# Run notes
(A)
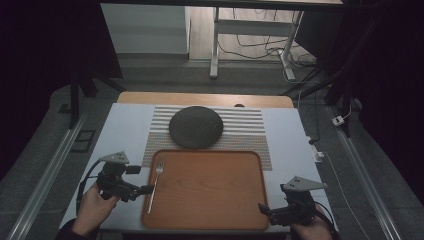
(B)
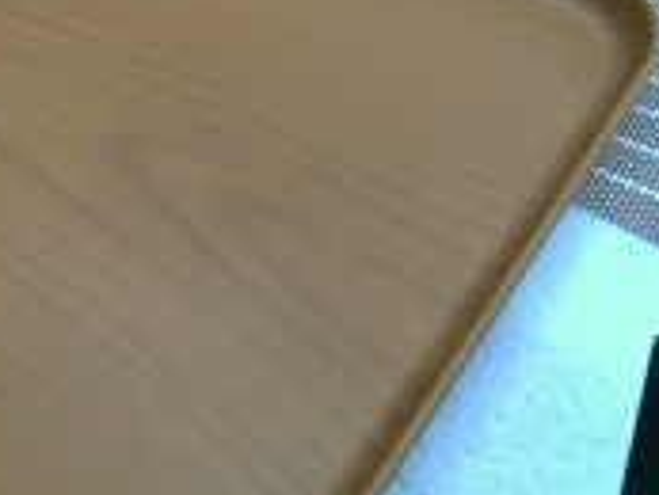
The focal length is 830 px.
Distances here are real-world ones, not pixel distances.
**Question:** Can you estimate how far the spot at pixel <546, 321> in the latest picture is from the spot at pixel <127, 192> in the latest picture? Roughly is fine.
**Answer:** 110 millimetres

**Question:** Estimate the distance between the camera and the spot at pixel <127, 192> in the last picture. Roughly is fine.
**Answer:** 219 millimetres

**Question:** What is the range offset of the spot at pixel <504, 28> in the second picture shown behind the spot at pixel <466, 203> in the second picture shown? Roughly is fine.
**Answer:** 34 millimetres

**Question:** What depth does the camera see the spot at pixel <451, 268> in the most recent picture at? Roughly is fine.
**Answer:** 214 millimetres

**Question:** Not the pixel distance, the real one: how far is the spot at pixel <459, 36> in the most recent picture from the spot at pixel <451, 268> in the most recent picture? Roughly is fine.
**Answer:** 78 millimetres

